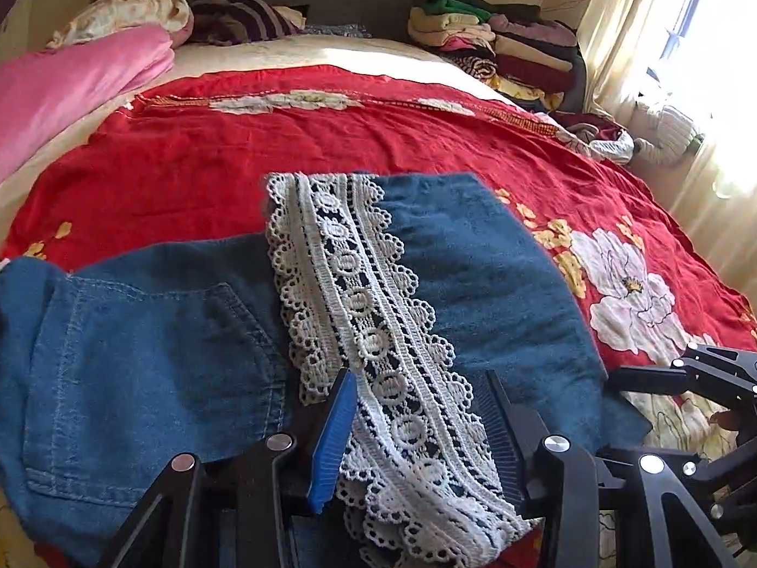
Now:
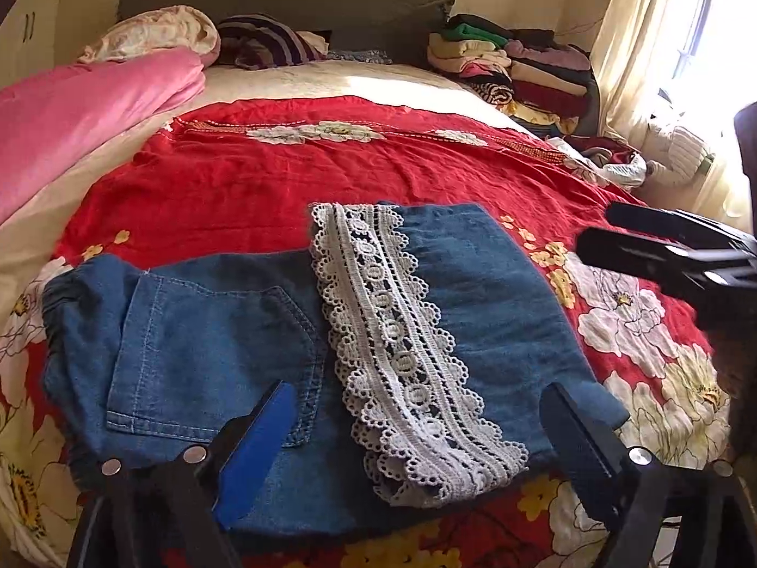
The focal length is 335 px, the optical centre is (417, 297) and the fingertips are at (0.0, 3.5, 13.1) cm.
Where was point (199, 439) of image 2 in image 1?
[131, 503]
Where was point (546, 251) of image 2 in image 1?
[549, 230]
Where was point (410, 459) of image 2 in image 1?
[408, 525]
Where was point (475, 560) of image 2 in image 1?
out of view
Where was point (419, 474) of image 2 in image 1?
[423, 547]
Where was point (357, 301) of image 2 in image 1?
[325, 304]
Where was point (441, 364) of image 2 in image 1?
[438, 384]
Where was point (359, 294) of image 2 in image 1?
[327, 294]
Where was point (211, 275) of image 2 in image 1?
[147, 273]
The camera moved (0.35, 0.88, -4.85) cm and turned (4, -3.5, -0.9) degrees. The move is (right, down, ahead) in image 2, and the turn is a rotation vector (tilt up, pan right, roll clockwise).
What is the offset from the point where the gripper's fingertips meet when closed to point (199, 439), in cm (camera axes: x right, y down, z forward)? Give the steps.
Match in image 1: (131, 503)
Lens distortion: too large to triangulate
Depth ≈ 11.1 cm
Right of the camera ≈ -9.3 cm
Down from the camera ≈ 6.0 cm
From the fingertips = (right, down, depth) − fingertips = (-9.3, 6.0, 11.1) − (0.0, 3.5, 13.1) = (-9.3, 2.5, -2.0) cm
Between the fingers? no
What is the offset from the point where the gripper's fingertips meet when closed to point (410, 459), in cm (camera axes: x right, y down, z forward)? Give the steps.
Match in image 1: (408, 525)
Lens distortion: too large to triangulate
Depth ≈ 13.2 cm
Right of the camera ≈ -0.3 cm
Down from the camera ≈ 7.0 cm
From the fingertips = (right, down, depth) − fingertips = (-0.3, 7.0, 13.2) − (0.0, 3.5, 13.1) = (-0.3, 3.5, 0.1) cm
Between the fingers? no
